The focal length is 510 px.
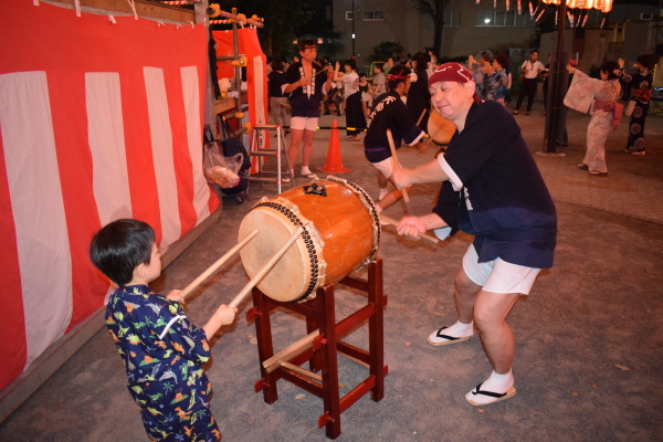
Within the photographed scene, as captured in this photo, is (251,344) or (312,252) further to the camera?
(251,344)

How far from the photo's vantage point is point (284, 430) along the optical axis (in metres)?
2.58

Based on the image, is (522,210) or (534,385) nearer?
(522,210)

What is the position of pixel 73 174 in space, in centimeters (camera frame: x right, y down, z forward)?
(-157, -29, 311)

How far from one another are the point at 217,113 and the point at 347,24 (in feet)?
101

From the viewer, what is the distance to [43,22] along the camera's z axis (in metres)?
2.81

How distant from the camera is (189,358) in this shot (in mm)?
1876

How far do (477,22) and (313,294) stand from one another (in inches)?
1375

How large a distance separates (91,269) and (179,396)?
5.68 feet

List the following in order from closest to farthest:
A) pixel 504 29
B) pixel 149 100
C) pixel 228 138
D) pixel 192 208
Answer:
pixel 149 100
pixel 192 208
pixel 228 138
pixel 504 29

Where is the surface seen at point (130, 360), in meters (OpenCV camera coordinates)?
(-0.72, 0.50, 1.83)

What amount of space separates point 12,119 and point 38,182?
36 centimetres

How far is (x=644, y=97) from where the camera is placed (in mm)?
9086

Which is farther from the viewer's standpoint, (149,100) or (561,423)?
(149,100)

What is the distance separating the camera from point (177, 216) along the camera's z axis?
4.62 m

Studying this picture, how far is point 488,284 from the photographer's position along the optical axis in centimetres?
256

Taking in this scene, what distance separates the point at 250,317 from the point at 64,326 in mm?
1264

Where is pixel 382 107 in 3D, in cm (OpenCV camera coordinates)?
(53, -117, 529)

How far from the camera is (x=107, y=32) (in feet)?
11.5

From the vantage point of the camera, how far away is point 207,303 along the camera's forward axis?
389 cm

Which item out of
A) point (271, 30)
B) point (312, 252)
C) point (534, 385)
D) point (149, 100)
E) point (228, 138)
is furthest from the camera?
point (271, 30)

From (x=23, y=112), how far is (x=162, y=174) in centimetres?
168

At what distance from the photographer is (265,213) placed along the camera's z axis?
2.34m
